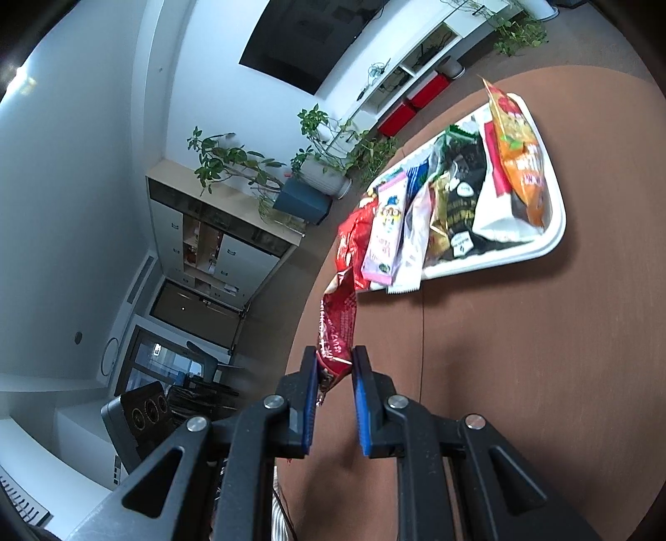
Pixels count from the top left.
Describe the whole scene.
A black two-jawed gripper reaches over a brown table towards a red foil packet, next to a tray filled with colourful packets. Behind the table is a room with white walls, potted plants, a cabinet and a dark wall-mounted screen. The view is tilted, so the room appears at an angle.

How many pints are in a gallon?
Eight pints

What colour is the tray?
The tray is white.

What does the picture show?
A black gripper is holding or reaching for a shiny red packet beside a tray of packaged snacks on a brown table.

Of the surface at x=196, y=146 and the dark red foil snack bag at x=337, y=323, which sits deeper in the scene?
That's the surface at x=196, y=146.

